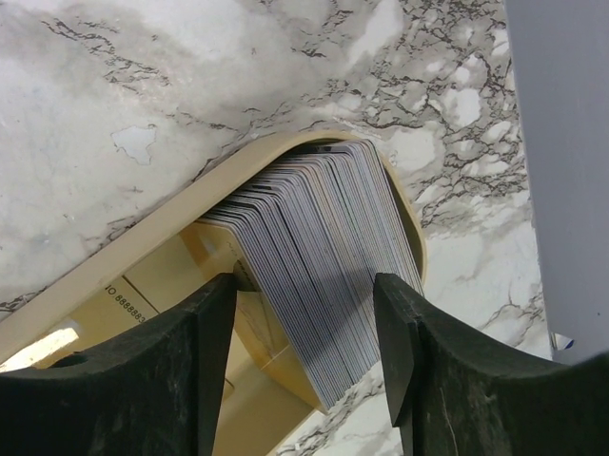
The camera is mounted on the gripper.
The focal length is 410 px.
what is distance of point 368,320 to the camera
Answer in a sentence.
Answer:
It's about 0.158m away.
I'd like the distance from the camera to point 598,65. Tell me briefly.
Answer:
0.238m, roughly.
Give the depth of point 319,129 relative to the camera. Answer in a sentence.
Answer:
The camera is 0.196m from point 319,129.
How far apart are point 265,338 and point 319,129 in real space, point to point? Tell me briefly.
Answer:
Approximately 0.099m.
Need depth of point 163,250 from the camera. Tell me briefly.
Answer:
Around 0.173m.
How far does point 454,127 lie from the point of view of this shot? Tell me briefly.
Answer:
0.234m, roughly.
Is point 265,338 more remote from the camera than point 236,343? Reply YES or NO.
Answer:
NO.
